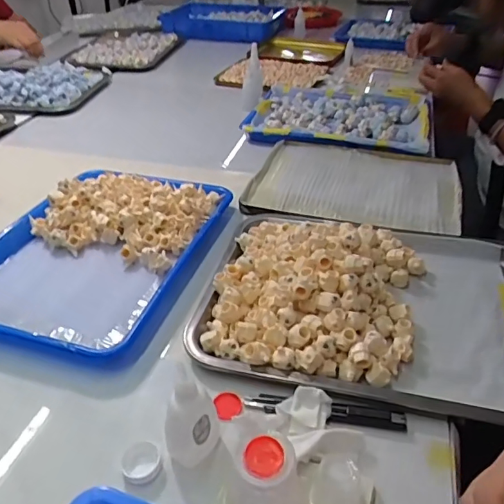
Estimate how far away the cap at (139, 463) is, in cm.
36.3
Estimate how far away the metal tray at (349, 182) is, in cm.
71.9
